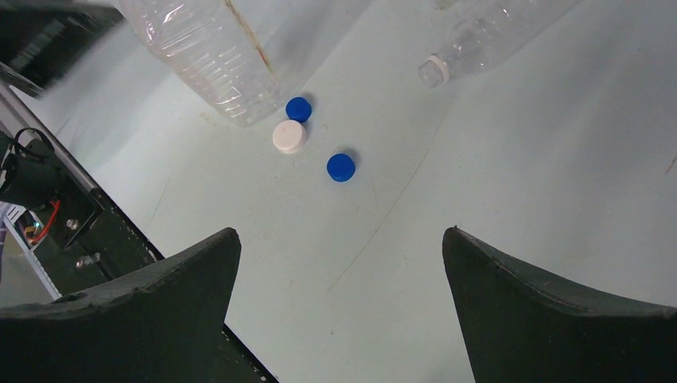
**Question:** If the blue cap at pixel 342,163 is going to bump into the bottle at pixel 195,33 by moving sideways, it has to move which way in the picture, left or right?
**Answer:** left

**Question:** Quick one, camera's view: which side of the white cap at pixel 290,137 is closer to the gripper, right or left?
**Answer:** right

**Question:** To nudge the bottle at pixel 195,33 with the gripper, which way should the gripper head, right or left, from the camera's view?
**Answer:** left

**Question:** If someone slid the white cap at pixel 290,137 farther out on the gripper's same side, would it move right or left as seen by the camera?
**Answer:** left

